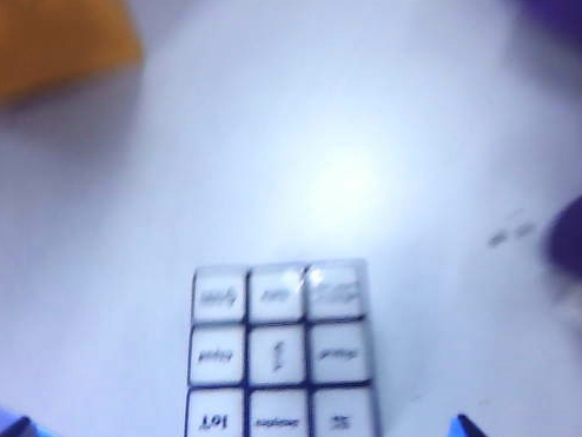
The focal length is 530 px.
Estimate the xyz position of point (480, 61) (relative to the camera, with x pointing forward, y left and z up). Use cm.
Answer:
(26.2, -9.2, 7.7)

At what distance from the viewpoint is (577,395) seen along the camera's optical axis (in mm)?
201

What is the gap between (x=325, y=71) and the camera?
27.3 centimetres

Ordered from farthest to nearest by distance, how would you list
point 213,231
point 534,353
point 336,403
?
point 213,231 > point 534,353 > point 336,403

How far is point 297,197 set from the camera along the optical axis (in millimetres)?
248

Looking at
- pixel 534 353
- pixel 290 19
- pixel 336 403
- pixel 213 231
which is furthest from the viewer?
pixel 290 19

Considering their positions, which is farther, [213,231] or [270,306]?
[213,231]

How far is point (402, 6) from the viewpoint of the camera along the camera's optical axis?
11.08 inches

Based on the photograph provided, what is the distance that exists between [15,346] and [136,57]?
15.6cm

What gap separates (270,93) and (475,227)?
0.120 meters

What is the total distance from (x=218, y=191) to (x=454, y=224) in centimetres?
10.9

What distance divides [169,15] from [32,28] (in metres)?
0.079

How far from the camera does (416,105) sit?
0.846ft

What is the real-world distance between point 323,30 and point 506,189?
0.412ft

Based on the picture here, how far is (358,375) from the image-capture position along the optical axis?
0.160 metres

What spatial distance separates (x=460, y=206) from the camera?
0.235m

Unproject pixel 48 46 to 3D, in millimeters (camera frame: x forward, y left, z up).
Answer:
(260, 117, 83)

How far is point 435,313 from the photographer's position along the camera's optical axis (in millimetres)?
220

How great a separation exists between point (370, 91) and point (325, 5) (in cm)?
6.1

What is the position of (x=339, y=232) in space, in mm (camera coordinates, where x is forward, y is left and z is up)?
(239, -22, -6)

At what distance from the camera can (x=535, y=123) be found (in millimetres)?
245

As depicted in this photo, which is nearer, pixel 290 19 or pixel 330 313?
pixel 330 313
